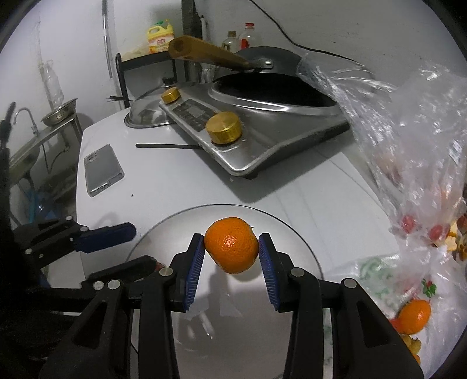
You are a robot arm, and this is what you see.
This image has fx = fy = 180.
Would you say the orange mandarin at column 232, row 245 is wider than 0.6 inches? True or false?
True.

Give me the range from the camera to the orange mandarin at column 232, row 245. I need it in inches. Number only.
4.2

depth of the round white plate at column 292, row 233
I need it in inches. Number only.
6.3

